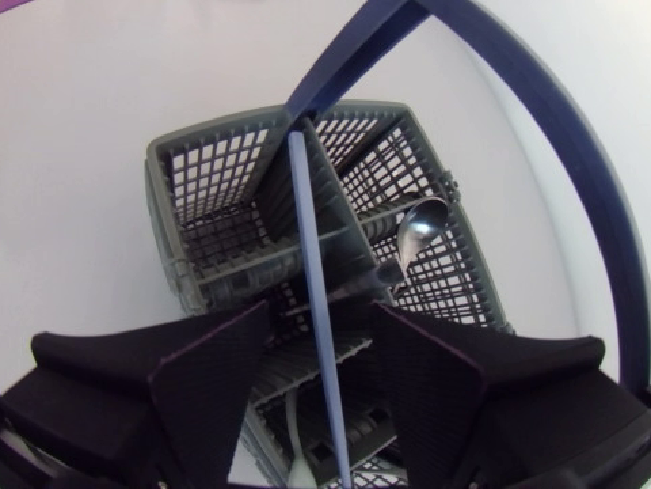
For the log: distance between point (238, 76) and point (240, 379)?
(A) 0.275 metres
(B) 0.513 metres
(A) 0.275 metres

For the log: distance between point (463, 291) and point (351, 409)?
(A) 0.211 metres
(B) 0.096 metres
(B) 0.096 metres

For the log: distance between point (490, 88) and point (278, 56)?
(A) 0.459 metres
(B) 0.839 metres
(A) 0.459 metres

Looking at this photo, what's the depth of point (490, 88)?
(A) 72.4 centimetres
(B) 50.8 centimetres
(B) 50.8 centimetres

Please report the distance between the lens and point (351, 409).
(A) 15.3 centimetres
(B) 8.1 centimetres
(A) 15.3 centimetres

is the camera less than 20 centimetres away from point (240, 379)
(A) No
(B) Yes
(B) Yes

